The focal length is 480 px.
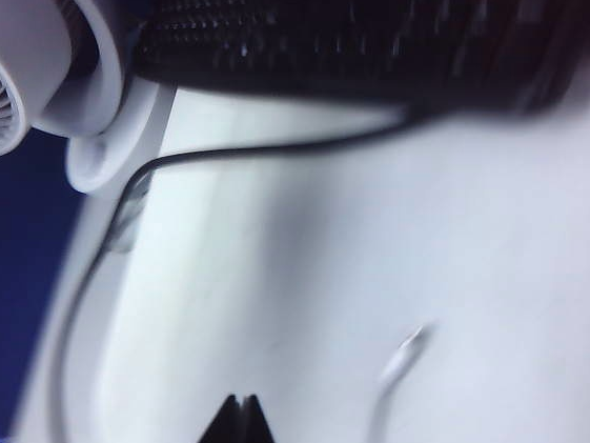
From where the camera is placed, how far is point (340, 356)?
0.795 feet

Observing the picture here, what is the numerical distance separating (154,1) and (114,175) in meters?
0.182

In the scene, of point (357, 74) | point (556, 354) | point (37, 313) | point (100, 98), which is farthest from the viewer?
point (37, 313)

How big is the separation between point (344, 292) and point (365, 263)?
0.74 inches

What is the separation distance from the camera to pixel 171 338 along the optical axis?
346mm

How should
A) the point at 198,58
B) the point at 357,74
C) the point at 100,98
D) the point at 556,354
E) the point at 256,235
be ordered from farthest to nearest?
the point at 100,98, the point at 198,58, the point at 256,235, the point at 357,74, the point at 556,354

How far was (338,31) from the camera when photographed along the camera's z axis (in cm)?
26.4

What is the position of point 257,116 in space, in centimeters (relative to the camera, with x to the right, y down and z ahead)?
(-2.8, -7.7, 34.6)

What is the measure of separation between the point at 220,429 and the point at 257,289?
0.700 feet

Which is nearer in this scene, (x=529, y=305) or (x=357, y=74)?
(x=529, y=305)

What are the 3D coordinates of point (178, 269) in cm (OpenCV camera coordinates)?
(-8.9, 3.7, 36.3)

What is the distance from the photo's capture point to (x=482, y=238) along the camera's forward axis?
0.209 meters

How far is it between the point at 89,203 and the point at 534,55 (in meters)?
0.537

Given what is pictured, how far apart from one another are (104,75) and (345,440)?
0.425 metres

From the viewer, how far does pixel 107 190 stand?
526mm

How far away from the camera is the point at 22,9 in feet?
1.284

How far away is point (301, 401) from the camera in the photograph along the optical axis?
0.252 meters

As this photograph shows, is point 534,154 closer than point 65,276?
Yes

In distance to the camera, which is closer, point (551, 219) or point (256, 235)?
point (551, 219)

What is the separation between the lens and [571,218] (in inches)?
7.38

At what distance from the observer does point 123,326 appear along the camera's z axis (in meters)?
0.396

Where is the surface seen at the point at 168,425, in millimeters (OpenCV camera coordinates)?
(-85, 137, 323)

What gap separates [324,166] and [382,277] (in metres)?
0.082
